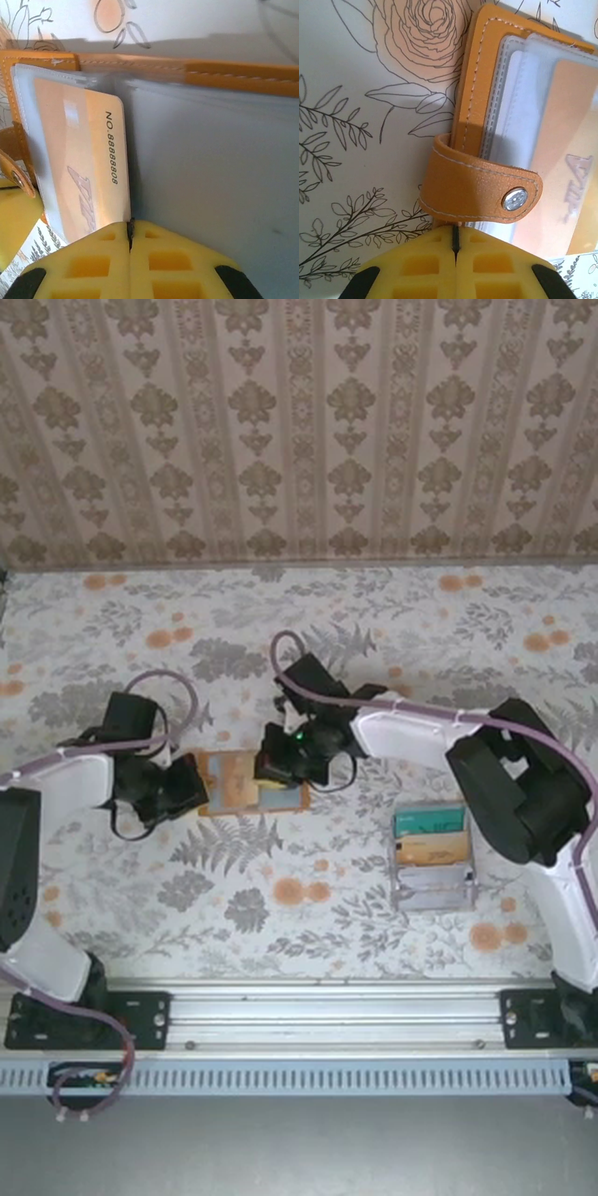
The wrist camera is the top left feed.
With respect to the fingers, the tan-orange card at (x=79, y=156) is located on the left.
Looking down the gripper's axis, the fingertips are behind the tan-orange card at (x=79, y=156) by 19 millimetres.
In the tool frame, the up-or-down offset from the tool line to the tan-orange card at (x=79, y=156) is 20 millimetres up.
